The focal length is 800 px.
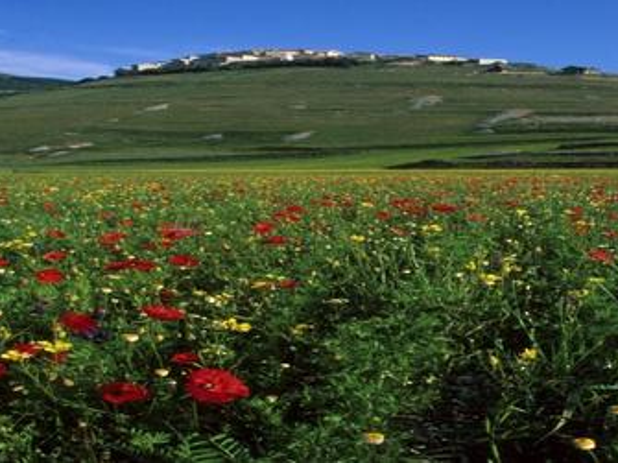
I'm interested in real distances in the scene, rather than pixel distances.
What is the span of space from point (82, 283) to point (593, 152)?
53.6 meters

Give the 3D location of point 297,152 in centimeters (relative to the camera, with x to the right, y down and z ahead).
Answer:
(-54, -727, 7545)

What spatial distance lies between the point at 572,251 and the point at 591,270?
30.7 inches

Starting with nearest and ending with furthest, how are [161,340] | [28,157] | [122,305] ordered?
1. [161,340]
2. [122,305]
3. [28,157]

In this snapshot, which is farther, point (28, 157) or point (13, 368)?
point (28, 157)

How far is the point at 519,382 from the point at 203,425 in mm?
1131

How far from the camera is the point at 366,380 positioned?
286 cm

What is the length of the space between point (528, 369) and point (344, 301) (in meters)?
1.25

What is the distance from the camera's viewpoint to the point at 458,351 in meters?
3.42

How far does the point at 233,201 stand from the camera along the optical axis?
12.0 meters

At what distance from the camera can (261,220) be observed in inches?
339

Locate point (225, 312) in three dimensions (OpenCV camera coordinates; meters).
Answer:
(-0.36, 0.39, 3.99)

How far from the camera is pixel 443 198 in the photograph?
12.2m

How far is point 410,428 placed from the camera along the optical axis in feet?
9.24

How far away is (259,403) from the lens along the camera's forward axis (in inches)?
102

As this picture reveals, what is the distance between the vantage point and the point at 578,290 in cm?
397

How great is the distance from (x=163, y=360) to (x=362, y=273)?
1.68m

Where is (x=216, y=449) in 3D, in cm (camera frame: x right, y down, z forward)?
(-26, 66, 254)

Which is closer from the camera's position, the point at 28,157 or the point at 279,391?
the point at 279,391

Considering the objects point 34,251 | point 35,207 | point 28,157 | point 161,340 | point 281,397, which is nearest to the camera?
point 281,397

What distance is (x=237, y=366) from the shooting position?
3333 mm

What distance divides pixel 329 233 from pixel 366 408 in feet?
15.0

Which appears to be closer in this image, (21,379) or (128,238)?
(21,379)
